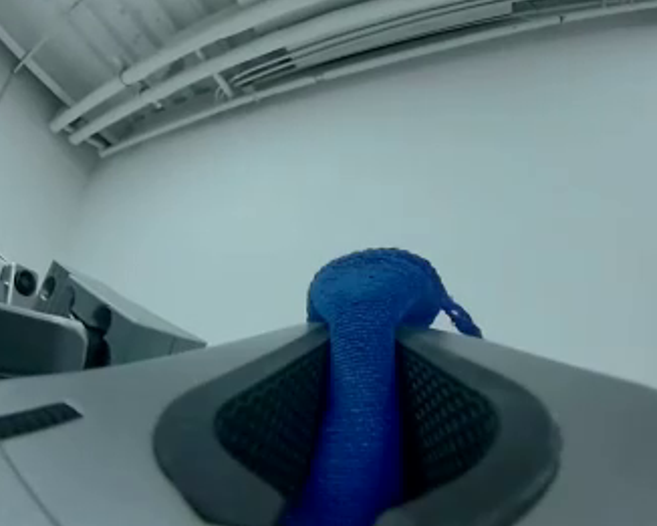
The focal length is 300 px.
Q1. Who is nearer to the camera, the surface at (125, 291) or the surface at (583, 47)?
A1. the surface at (583, 47)

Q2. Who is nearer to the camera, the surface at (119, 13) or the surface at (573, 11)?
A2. the surface at (573, 11)

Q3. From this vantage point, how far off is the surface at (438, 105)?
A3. 3.9 ft

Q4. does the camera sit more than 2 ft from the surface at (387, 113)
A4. yes

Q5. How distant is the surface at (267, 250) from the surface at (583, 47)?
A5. 6.1 ft

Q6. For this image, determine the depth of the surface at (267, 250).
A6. 4.2 ft

